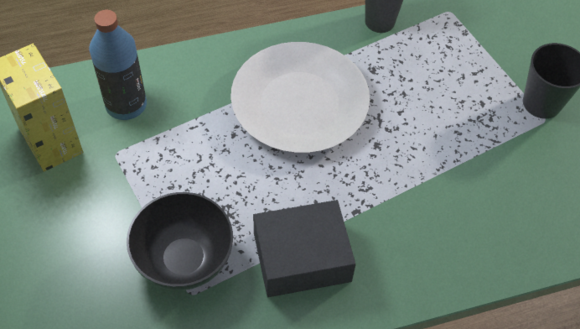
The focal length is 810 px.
### Estimate the distance from the camera to the box near (38, 106). No need to be exact. Reply in plain English.
The scene depth at the box near (38, 106) is 1.1 meters.

### Tell me the distance from the viewpoint to the point at (296, 245). No need to be exact. Reply in plain English.
The distance from the camera to the point at (296, 245) is 1.1 meters.

### From this vantage point, how far off is the cup near (384, 1)? No need to be exact. Reply in plain English.
The depth of the cup near (384, 1) is 1.3 meters.

### How much distance separates the camera from the bowl near (179, 241)? No need to be exact. Reply in plain English.
Along the camera's viewing axis, the bowl near (179, 241) is 1.1 meters out.

### distance from camera to the point at (313, 266)? No need to be exact. Reply in plain English.
From where the picture was taken, the point at (313, 266) is about 1.1 meters away.

